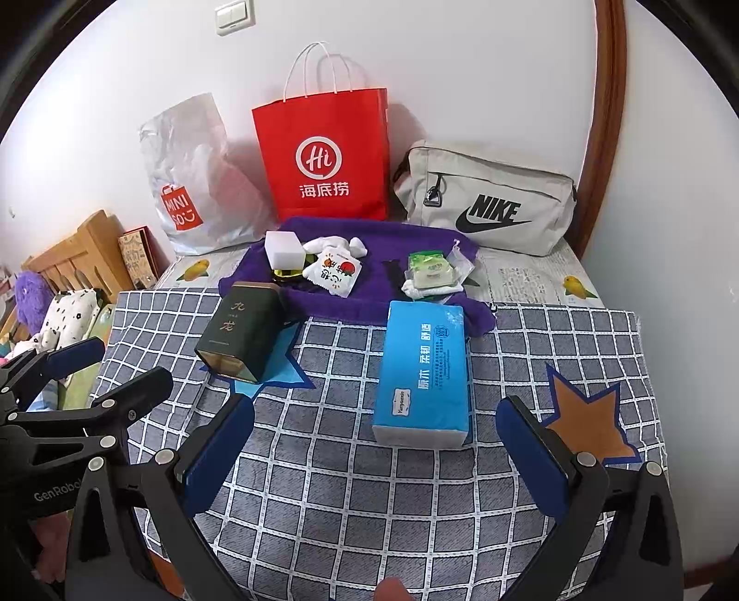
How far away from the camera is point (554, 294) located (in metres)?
0.41

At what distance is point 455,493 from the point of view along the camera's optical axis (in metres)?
0.23

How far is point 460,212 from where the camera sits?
461 mm

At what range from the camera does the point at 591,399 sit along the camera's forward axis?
0.28 metres

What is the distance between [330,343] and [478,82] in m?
0.57

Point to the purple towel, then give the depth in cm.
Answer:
[377,266], 46.3 cm

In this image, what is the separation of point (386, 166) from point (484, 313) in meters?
0.33

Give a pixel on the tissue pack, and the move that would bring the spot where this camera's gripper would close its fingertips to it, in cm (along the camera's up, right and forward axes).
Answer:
[423, 372], offset (-1.9, 4.4, 13.6)

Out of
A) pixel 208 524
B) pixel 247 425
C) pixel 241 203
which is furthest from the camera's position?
pixel 241 203

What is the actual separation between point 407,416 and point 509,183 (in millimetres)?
429

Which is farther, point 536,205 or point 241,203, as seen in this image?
point 241,203

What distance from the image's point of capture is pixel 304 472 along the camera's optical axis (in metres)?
0.25

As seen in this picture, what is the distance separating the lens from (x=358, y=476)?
251mm

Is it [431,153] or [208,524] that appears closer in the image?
[208,524]

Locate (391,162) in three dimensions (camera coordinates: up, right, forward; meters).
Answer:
(0.329, 0.034, 0.555)

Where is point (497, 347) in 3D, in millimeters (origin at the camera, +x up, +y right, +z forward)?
(-43, 158, 345)

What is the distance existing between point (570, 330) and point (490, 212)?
0.793 feet

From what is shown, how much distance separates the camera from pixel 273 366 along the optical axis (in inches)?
13.57

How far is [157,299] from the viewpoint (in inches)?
16.59
